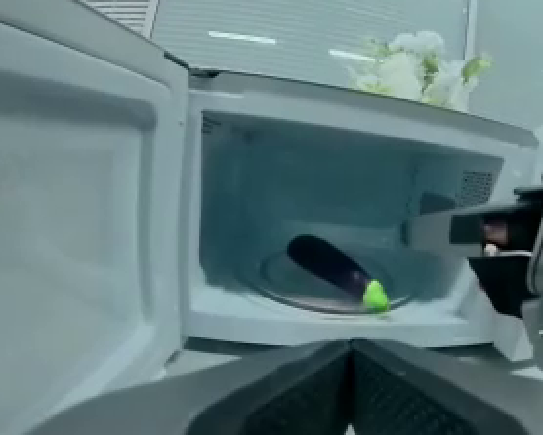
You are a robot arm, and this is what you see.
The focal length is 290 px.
Is it the case that the surface at <375, 162> lies farther from the camera than the surface at <420, 129>? Return a boolean.
True
Which one is closer to the lens, the surface at <401, 328> or the surface at <264, 153>, in this image?
The surface at <401, 328>
What's the depth to the surface at <90, 371>? A rough figure will do.
16cm
How far away does the surface at <381, 219> sit from the point where this was shot? A rough figure will do.
51cm
